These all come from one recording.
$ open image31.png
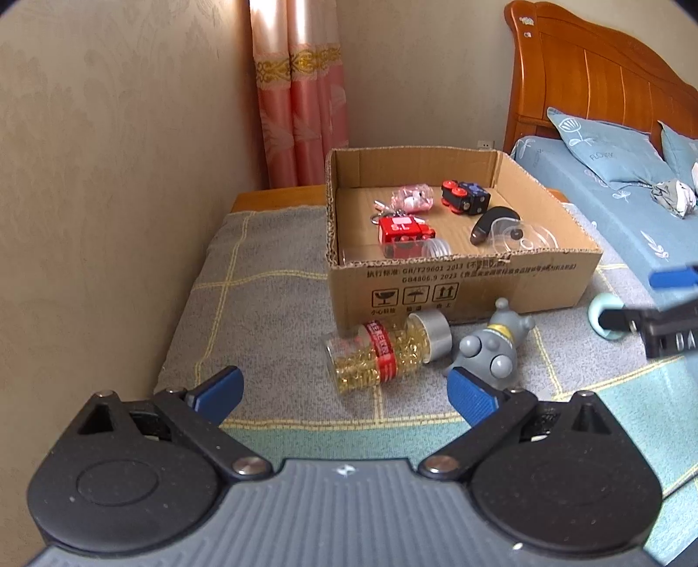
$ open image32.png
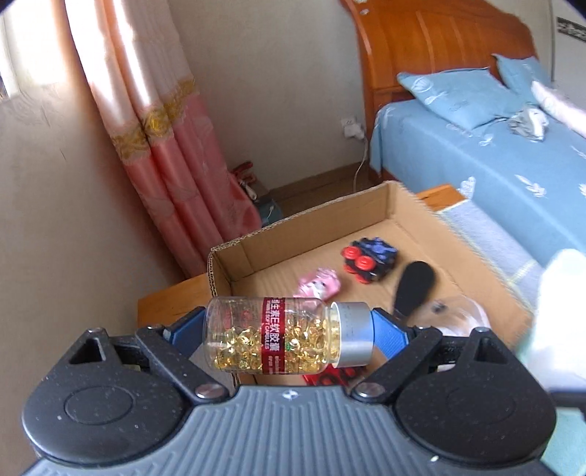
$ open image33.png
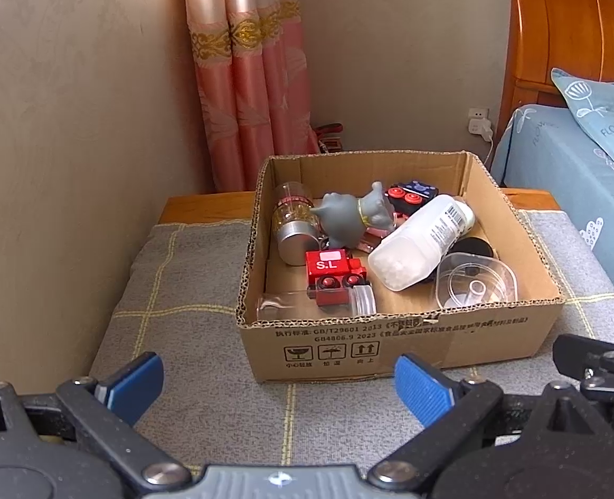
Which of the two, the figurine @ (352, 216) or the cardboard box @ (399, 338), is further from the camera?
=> the figurine
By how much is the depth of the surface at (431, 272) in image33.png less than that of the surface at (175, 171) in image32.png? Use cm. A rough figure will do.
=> 16 centimeters
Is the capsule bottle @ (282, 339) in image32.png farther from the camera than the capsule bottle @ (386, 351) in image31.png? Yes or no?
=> no
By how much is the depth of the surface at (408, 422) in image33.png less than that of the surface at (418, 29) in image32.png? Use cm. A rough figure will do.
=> 57 centimeters
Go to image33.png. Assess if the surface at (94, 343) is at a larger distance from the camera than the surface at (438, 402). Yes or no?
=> yes
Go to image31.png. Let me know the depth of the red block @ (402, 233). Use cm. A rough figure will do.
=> 30 centimeters
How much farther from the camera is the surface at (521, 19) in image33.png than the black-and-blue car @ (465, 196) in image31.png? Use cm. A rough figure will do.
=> 59 centimeters
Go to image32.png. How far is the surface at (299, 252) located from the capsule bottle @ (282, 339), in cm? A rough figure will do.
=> 24 centimeters
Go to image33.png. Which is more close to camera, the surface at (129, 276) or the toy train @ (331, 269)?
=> the toy train @ (331, 269)
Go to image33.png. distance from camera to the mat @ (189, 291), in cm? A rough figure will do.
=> 38 centimeters
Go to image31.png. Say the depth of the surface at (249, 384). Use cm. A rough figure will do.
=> 24 centimeters
